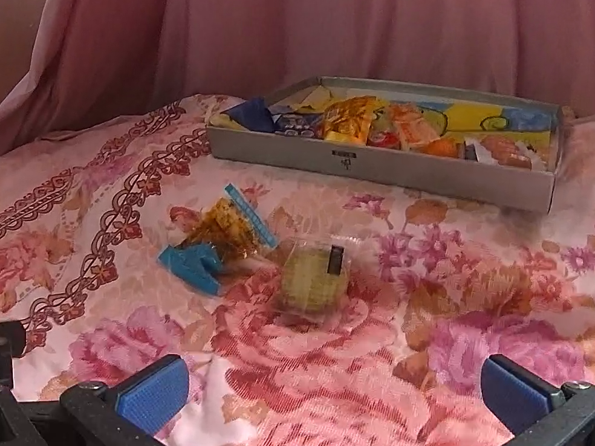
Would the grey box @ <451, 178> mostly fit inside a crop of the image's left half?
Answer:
no
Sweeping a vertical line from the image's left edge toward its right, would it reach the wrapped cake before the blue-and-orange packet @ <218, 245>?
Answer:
no
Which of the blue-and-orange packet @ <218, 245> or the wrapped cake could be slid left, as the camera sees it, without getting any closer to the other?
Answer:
the blue-and-orange packet
